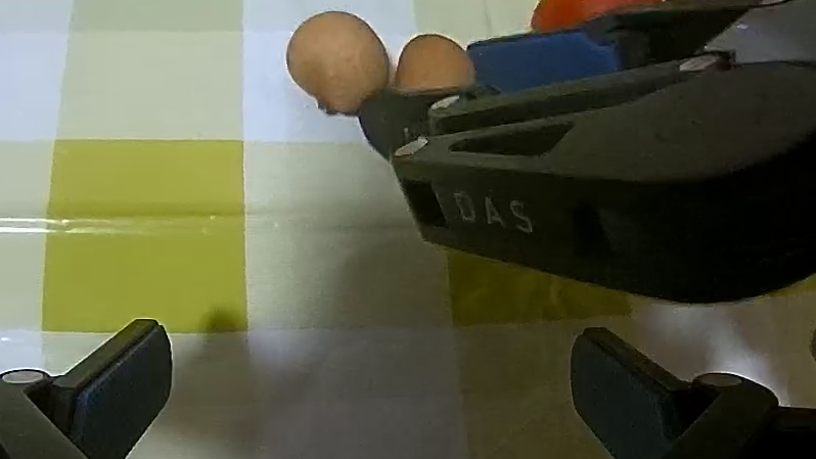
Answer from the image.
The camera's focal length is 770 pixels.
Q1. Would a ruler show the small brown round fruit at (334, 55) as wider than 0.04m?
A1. No

